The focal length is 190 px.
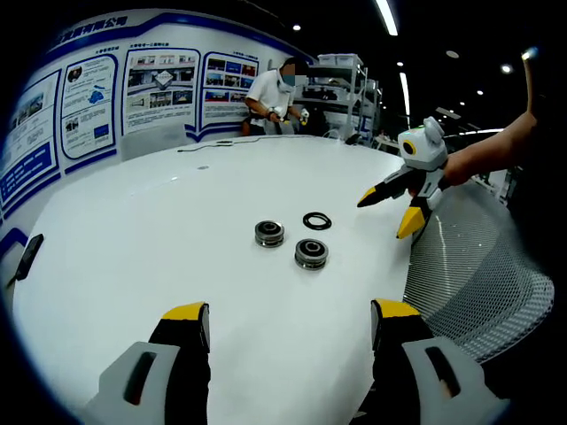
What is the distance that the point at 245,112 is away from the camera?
251.7 centimetres

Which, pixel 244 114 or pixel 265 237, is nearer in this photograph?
pixel 265 237

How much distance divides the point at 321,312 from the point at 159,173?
0.620 meters

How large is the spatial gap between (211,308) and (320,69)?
2.937 metres

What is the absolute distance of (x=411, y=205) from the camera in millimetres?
220

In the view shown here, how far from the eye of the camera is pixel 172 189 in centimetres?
39.8

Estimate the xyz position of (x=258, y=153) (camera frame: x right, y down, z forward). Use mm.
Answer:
(-125, -278, 778)

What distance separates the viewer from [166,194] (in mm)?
375

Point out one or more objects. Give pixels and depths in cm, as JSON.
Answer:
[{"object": "wheels", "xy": [269, 233], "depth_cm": 25.1}]

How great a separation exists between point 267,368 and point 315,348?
1.84 inches

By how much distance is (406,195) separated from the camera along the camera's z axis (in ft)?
1.668

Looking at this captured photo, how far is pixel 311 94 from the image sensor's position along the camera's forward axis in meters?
2.300

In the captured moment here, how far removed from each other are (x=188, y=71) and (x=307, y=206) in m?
2.375

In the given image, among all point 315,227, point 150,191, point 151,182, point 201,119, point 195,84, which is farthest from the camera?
point 201,119

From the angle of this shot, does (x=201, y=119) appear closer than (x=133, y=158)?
No

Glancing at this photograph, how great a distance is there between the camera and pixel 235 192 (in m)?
0.404

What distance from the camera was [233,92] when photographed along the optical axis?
215.9 centimetres

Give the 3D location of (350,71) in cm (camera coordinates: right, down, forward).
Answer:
(83.8, -193.0, 181.3)
